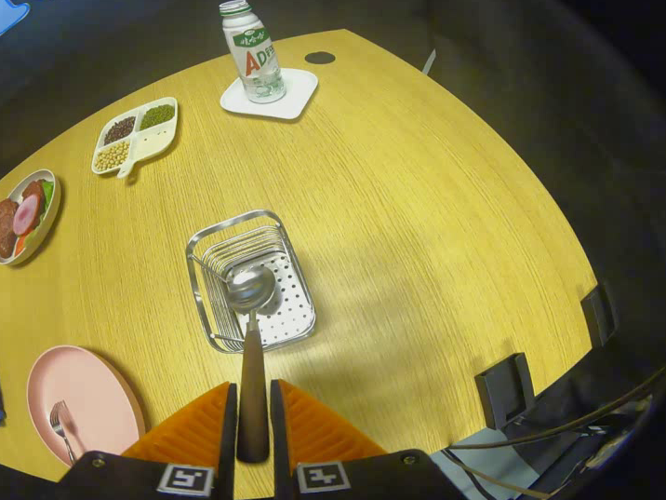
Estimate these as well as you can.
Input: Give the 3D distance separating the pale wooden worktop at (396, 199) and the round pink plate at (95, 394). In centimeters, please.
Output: Approximately 44.8 cm.
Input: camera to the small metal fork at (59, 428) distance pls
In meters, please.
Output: Close to 0.199 m.
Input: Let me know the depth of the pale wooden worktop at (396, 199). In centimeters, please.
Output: Roughly 35.8 cm.
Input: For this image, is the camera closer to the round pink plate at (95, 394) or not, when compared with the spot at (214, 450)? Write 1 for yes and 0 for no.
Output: 0
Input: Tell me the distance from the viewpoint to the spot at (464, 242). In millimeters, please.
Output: The depth is 340 mm.
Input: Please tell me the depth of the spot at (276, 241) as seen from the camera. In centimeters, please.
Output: Roughly 31.4 cm from the viewpoint.
